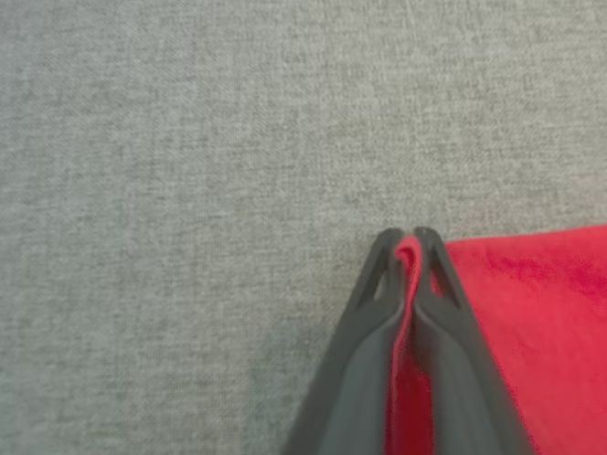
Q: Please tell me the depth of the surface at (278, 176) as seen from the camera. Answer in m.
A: Roughly 0.109m.
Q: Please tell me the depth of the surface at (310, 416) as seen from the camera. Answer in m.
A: Roughly 0.063m.
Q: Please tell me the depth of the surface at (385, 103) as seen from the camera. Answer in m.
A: Roughly 0.109m.
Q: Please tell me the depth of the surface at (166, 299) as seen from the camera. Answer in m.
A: Roughly 0.106m.
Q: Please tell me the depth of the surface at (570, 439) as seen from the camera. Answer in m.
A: Roughly 0.079m.
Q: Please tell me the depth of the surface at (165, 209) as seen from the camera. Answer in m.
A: Roughly 0.112m.
